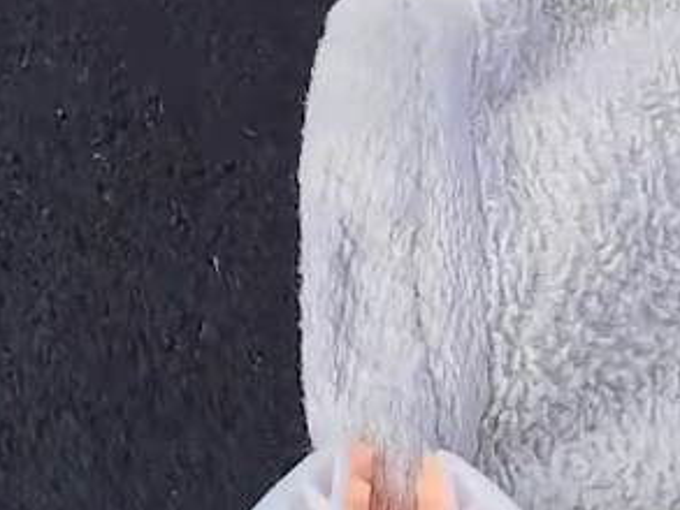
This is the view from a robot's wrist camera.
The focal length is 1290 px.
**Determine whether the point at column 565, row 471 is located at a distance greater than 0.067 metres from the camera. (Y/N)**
Y

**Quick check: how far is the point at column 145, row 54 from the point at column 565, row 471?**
About 0.080 metres, straight-line.

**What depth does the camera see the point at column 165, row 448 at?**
0.156 metres from the camera.

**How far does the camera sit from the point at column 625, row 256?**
The point at column 625, row 256 sits about 0.138 metres away.

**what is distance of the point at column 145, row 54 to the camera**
The depth is 0.170 metres.

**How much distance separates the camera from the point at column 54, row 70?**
It's 0.169 metres away.

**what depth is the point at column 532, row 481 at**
0.131 metres from the camera.

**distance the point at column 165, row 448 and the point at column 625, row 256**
approx 0.061 metres

